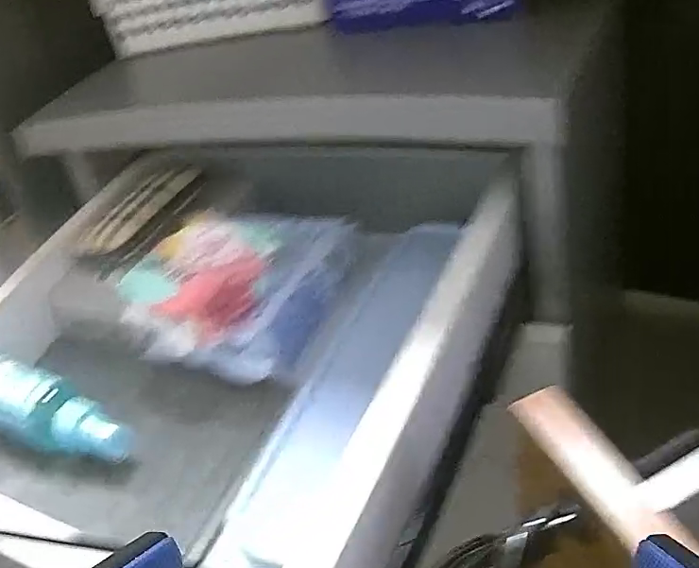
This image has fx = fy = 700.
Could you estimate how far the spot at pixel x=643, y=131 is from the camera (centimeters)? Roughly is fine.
89cm
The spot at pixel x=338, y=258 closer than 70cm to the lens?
yep
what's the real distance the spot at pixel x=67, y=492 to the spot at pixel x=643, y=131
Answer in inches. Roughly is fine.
33in
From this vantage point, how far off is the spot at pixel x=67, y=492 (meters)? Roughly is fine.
0.38m
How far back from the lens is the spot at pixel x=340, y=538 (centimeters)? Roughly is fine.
25cm
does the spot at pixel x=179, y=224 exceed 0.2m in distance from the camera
yep
